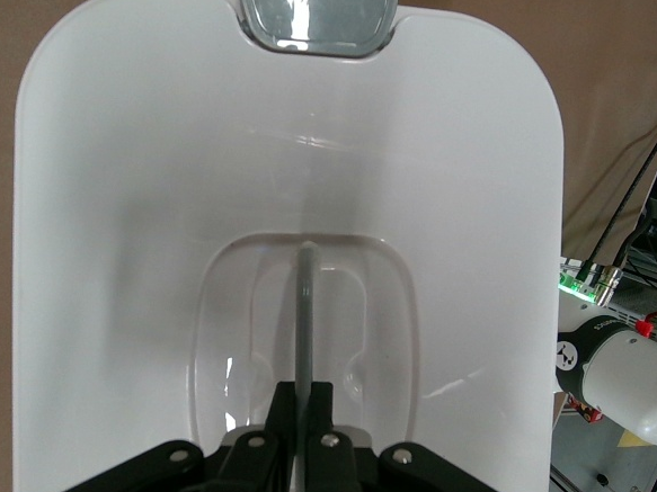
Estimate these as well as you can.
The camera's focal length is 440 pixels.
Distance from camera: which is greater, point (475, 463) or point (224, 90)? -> Point (475, 463).
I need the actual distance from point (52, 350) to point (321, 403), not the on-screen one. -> 10.6cm.
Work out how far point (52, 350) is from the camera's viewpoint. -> 16.5cm.
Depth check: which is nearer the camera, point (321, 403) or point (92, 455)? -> Point (321, 403).
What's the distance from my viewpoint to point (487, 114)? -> 17.2cm.
